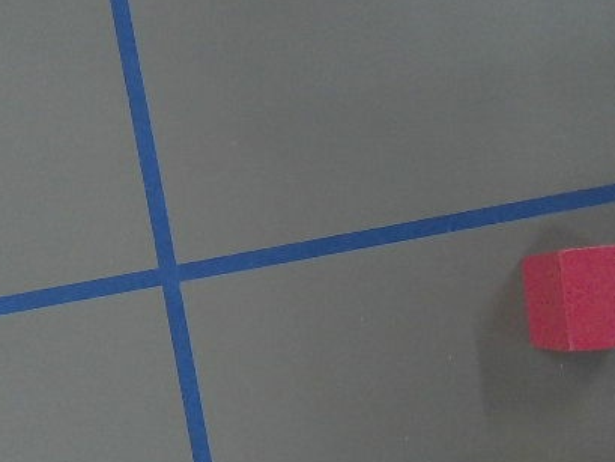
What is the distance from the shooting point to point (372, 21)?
0.41m

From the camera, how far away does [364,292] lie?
39.2 centimetres

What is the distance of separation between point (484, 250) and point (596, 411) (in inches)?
4.27

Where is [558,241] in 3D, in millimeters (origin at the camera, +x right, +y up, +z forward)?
(139, -6, 405)

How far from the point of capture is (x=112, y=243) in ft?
1.25

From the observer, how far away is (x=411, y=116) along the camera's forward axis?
1.324 ft

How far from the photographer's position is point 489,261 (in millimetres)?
400

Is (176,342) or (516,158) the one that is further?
(516,158)

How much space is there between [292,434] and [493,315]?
0.13 m

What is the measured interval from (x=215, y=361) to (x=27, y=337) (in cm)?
10.6

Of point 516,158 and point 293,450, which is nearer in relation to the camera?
point 293,450

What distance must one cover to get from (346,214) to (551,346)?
128 mm

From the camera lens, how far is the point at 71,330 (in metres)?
0.38

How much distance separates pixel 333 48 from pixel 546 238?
0.523 feet

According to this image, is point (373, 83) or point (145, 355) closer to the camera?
point (145, 355)

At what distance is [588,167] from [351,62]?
5.70 inches

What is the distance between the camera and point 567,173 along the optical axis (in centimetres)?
40.8

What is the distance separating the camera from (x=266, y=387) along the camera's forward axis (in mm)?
383

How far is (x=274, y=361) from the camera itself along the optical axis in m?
0.39

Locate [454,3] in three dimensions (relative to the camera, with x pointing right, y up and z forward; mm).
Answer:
(82, 127, 411)

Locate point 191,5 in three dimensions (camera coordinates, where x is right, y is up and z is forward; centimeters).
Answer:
(-6.5, 12.6, 39.8)
